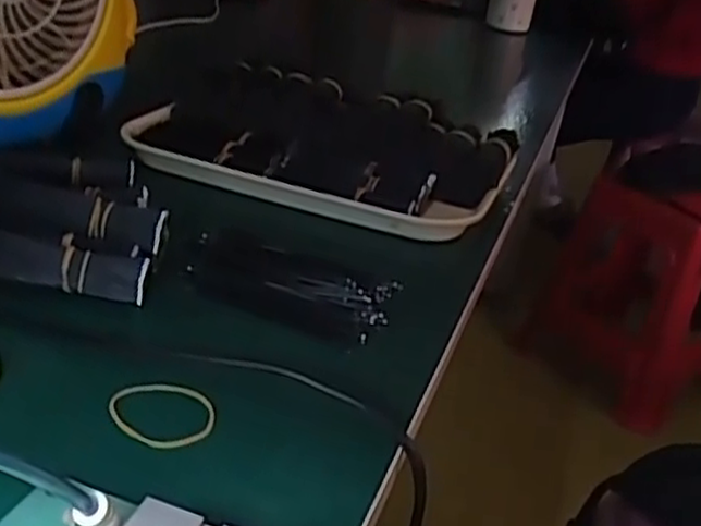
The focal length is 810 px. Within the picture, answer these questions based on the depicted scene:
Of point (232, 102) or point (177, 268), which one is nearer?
point (177, 268)

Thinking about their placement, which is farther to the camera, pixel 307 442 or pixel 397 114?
pixel 397 114

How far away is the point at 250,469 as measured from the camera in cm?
36.0

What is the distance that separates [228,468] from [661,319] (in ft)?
4.873

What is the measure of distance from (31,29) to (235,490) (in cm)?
41.6

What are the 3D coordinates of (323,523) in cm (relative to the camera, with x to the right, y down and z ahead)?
(-1.1, 10.8, 33.7)

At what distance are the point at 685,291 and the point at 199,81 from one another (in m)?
1.211

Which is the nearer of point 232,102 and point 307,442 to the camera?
point 307,442

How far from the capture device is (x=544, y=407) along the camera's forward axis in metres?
1.885

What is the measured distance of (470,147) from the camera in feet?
2.257

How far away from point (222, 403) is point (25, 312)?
0.422 feet

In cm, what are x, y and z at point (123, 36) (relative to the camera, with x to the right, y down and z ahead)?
(-19.2, -19.2, 68.4)

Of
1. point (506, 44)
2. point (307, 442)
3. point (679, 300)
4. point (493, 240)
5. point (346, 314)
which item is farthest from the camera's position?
point (679, 300)

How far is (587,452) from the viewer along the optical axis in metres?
1.889

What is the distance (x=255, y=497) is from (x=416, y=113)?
1.392 ft

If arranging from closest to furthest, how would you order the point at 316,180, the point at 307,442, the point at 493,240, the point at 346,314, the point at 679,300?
the point at 307,442 < the point at 346,314 < the point at 493,240 < the point at 316,180 < the point at 679,300

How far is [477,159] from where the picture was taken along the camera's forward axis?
0.665 m

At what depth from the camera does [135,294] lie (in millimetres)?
459

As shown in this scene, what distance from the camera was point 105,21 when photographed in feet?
2.136

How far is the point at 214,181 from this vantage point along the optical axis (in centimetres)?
62.0

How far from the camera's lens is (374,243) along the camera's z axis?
0.602 m

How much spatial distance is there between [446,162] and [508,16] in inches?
32.18

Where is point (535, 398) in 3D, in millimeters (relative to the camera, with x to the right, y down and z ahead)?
(424, 311, 1887)
